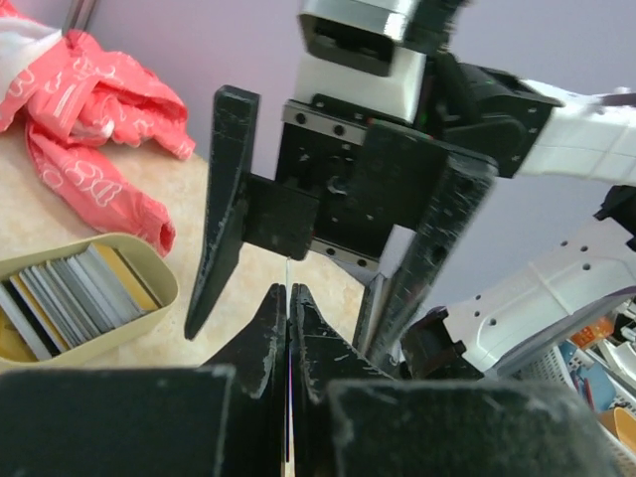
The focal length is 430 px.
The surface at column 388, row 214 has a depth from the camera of 22.2cm.
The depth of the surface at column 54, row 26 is 71.4cm.
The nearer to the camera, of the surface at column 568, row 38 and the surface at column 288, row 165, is the surface at column 288, row 165.
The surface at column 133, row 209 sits 44.7cm from the camera.
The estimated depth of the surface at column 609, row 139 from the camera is 31.6cm.
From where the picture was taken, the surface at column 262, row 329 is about 10.0cm away.
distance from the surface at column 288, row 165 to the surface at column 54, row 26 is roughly 73.6cm
